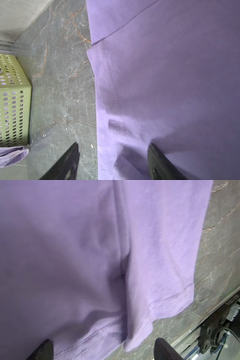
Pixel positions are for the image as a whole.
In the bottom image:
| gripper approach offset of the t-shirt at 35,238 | 1.3 cm |
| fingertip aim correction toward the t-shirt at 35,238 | left: 3.6 cm and up: 6.8 cm |
